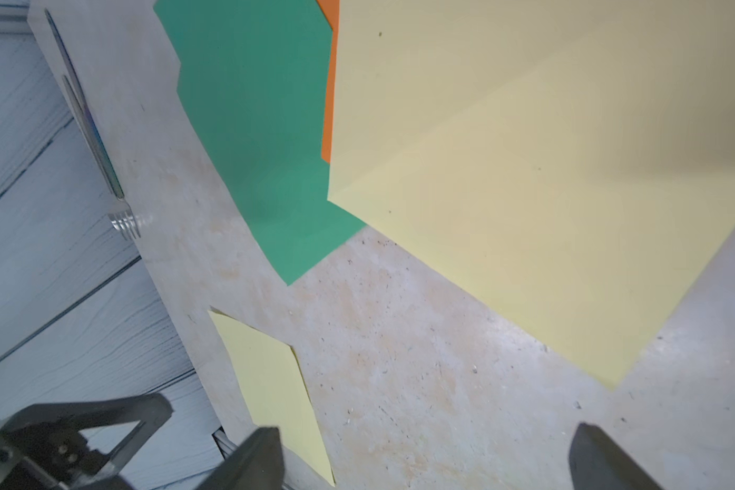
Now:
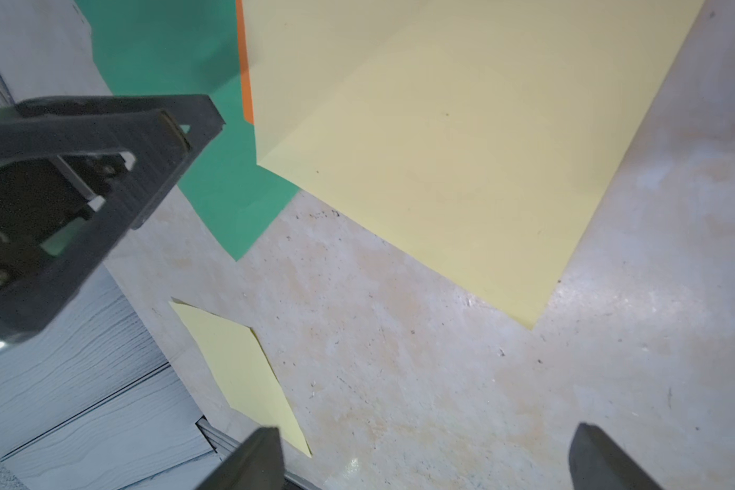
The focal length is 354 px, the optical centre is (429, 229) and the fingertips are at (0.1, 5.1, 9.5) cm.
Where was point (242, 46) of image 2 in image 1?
[332, 82]
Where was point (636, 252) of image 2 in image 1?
out of view
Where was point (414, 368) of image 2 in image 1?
[470, 408]
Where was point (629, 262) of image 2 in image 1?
out of view
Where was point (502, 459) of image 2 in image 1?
out of view
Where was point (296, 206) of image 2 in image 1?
[363, 233]
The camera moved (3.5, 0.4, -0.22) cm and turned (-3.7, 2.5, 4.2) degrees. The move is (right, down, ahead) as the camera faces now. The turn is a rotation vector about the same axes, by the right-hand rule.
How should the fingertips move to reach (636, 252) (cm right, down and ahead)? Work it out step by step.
In image 1: out of view, so can't triangulate
Depth by eye ~ 13.5 cm
Right of the camera = (x - centre x) * depth / focal length = (636 - 429) * 13.5 / 354 = 7.9 cm
Down from the camera = (y - centre y) * depth / focal length = (252 - 229) * 13.5 / 354 = 0.9 cm
Offset = (right, down, depth) - fingertips = (7.9, 0.9, 13.5) - (0.1, 5.1, 9.5) = (7.8, -4.2, 4.0) cm
Between the fingers? no
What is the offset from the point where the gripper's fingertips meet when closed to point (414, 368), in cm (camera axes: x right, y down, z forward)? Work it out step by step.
In image 1: (470, 408)
Lens distortion: small
Without the rotation = (470, 408) rotated by (3.7, -2.5, -4.2) degrees = (465, 377)
Parallax in x = 465 - 414 = 51 px
Pixels from centre = 465 - 429 = 36 px
Depth = (focal length * move right - pixels from centre * move ahead) / parallax = (354 * 3.5 - 36 * (-0.22)) / 51 = (1239 - (-7.92)) / 51 = 1246.92 / 51 = 24.4 cm
Right of the camera ~ -1.1 cm
Down from the camera ~ 8.9 cm
Offset = (right, down, depth) - fingertips = (-1.1, 8.9, 24.4) - (0.1, 5.1, 9.5) = (-1.2, 3.8, 14.9) cm
Between the fingers? no
